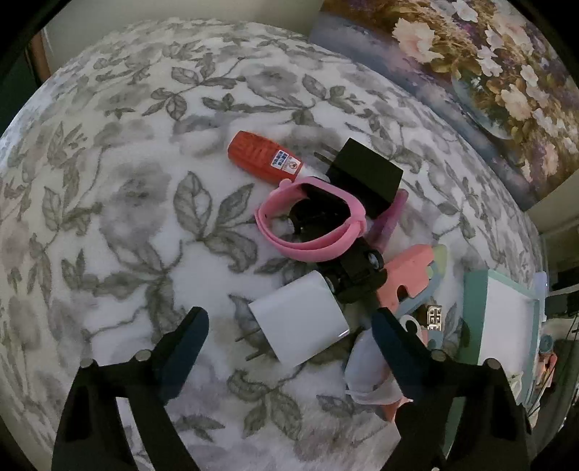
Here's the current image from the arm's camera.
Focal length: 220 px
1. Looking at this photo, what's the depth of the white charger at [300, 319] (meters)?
Roughly 0.109 m
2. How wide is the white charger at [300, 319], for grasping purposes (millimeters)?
Roughly 40 mm
